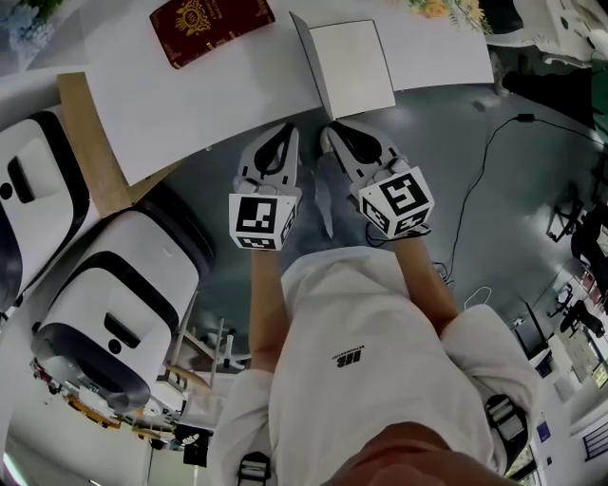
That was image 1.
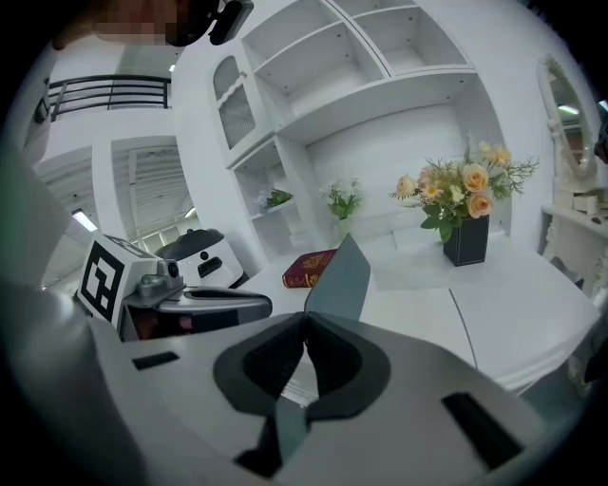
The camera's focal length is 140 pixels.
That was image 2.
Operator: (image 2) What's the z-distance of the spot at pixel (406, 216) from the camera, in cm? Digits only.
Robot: 55.2
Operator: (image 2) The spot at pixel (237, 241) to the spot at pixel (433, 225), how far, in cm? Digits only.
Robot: 127.6
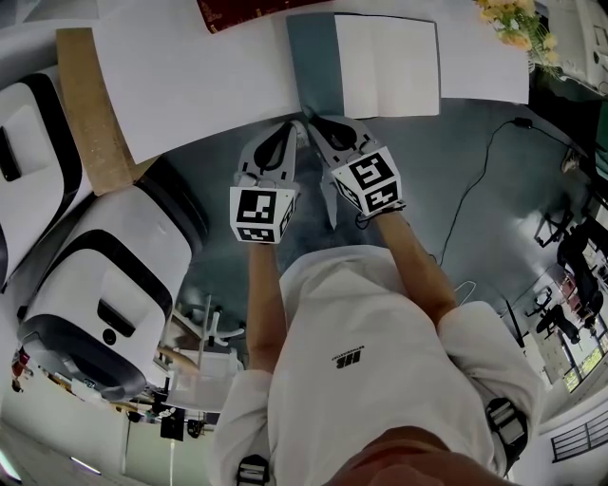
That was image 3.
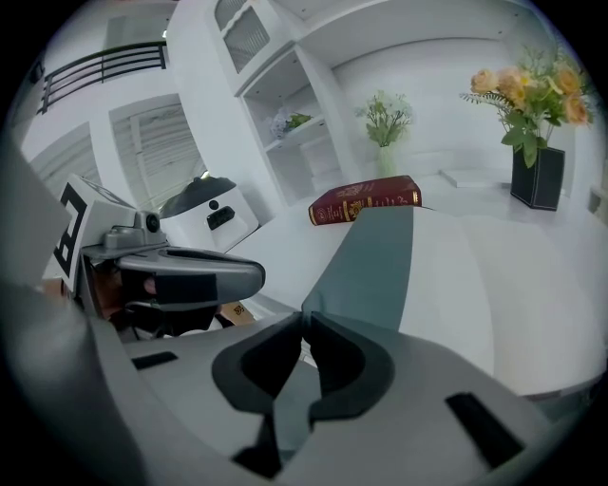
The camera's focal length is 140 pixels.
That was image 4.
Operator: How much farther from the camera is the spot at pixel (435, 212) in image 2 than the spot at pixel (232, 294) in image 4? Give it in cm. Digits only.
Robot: 13.3
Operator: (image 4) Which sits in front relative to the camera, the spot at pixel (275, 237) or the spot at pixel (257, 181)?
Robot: spot at pixel (275, 237)
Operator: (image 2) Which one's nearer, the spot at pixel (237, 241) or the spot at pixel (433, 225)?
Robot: spot at pixel (433, 225)
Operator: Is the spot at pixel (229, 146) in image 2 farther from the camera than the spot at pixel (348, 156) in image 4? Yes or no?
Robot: Yes.
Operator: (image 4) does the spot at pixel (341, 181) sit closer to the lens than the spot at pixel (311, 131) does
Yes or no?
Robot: No.
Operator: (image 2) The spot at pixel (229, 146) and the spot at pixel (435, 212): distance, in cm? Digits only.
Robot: 75.9
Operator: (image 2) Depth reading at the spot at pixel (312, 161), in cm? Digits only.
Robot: 64.9
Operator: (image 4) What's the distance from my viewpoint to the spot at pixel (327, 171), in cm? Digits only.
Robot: 63.8
